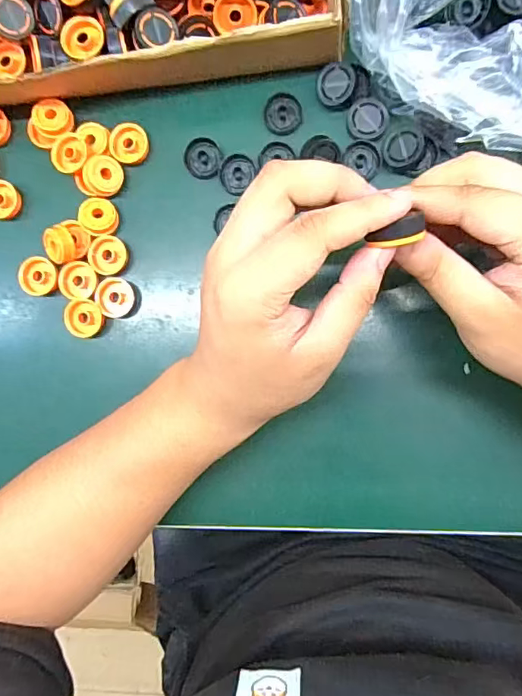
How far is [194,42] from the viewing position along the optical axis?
29.1 centimetres

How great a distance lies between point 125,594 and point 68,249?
2.659 feet

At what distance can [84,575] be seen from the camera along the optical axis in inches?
11.60

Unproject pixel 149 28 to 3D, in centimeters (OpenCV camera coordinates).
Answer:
(-6.5, -18.5, 29.7)

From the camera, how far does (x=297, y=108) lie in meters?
0.332

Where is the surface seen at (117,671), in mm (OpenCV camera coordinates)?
(-339, 767, 1215)

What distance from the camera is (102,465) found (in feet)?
0.916

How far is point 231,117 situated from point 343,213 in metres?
0.179

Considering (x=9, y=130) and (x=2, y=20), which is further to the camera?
(x=9, y=130)

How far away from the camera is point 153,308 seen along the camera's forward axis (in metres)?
0.351

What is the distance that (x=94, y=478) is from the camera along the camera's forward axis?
0.918 feet

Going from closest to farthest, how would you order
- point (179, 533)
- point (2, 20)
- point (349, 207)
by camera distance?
point (349, 207) < point (2, 20) < point (179, 533)

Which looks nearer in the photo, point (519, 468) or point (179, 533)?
point (519, 468)

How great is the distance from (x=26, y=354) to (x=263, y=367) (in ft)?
0.693

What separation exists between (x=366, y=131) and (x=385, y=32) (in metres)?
0.057

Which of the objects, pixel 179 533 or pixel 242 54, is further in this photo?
pixel 179 533

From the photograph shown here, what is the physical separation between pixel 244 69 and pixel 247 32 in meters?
0.042

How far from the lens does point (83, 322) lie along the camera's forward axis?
0.347 meters

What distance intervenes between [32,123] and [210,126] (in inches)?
4.68

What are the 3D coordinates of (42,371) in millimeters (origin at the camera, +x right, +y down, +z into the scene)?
(-153, 16, 359)

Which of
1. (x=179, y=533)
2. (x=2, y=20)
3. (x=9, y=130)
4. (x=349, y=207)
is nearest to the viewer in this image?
(x=349, y=207)

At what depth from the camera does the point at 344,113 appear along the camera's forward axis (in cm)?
32.6

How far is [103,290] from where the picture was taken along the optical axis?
0.346m
